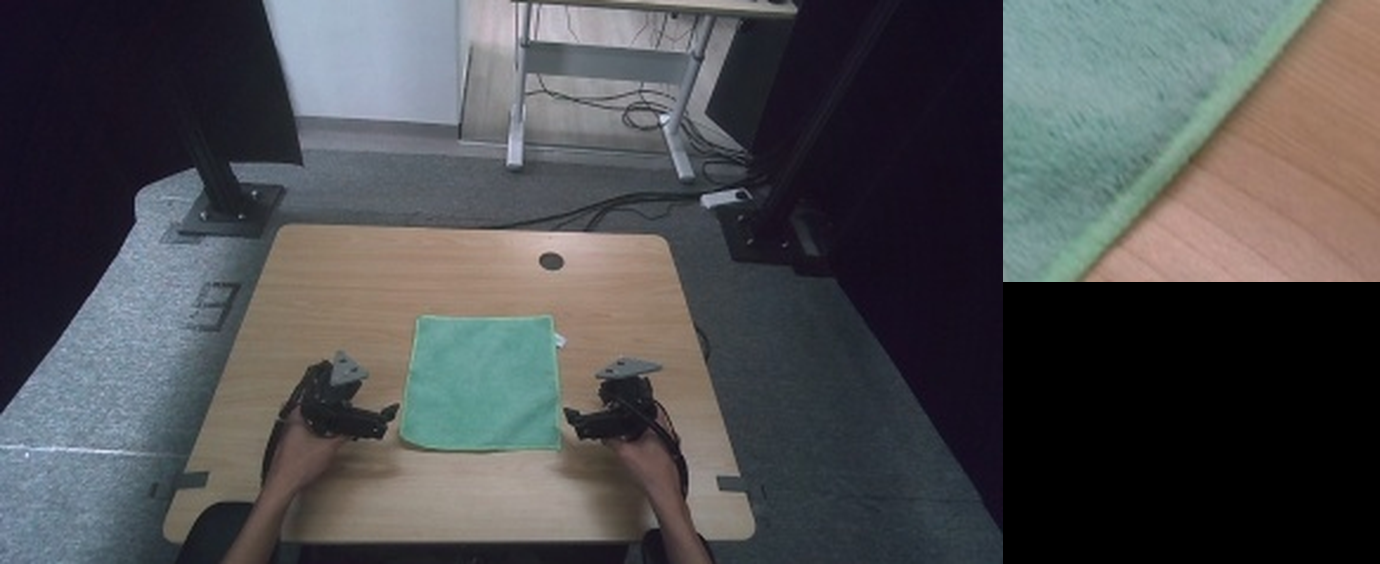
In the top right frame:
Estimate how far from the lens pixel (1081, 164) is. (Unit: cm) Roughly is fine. approx. 15 cm
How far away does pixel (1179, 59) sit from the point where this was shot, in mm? approx. 166 mm
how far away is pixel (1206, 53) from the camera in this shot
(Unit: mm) approx. 167 mm
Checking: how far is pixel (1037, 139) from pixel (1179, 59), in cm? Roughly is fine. approx. 4 cm
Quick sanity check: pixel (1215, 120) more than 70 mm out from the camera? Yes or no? yes
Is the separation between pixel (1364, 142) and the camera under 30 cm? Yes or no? yes
